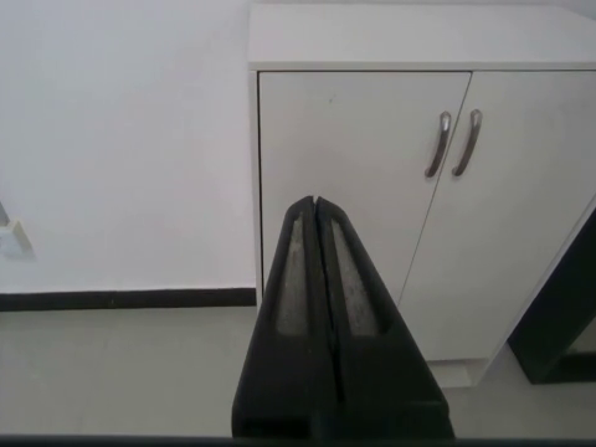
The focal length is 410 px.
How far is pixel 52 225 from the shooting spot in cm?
80.3

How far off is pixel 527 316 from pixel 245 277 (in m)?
0.624

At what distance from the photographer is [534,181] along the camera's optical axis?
1.713ft

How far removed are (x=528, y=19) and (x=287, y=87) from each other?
38.2 centimetres

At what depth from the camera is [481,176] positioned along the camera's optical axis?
1.672 feet

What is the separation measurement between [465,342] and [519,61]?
515 millimetres

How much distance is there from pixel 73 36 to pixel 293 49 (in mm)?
383

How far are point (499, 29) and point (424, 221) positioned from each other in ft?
0.828

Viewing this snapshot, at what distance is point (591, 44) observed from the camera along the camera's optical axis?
47.5cm

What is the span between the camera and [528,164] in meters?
0.504

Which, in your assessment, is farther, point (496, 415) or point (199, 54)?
point (496, 415)

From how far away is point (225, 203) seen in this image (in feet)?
2.640

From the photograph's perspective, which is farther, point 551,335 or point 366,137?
point 551,335

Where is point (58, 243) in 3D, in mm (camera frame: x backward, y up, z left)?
(-836, -44, 508)

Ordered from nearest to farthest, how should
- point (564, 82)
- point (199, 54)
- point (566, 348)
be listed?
point (564, 82) < point (199, 54) < point (566, 348)

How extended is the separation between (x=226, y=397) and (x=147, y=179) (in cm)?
47.6

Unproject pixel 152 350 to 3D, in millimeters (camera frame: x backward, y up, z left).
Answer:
(-901, -289, 333)

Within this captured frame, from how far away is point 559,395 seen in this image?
89.3cm

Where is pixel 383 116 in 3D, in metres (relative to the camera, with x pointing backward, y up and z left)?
(-0.436, 0.114, -0.089)

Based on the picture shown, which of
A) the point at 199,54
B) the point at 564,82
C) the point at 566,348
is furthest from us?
the point at 566,348

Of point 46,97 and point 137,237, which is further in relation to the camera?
point 137,237

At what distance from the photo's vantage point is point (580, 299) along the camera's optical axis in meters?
0.742

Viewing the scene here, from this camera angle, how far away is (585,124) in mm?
474
